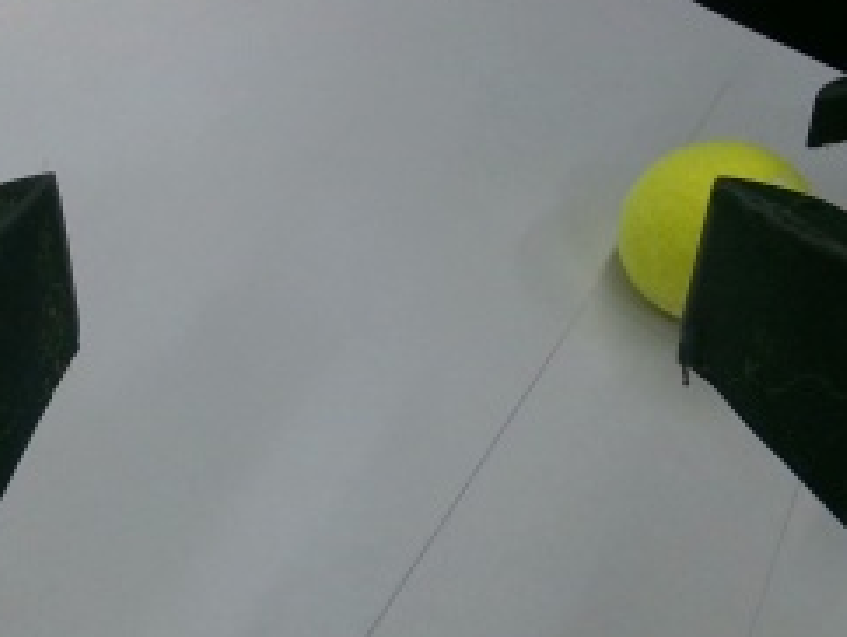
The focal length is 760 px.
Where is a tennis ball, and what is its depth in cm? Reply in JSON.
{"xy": [663, 204], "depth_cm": 26.5}
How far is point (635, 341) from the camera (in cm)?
28.9
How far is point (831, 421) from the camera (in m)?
0.073
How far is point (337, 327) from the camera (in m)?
0.271
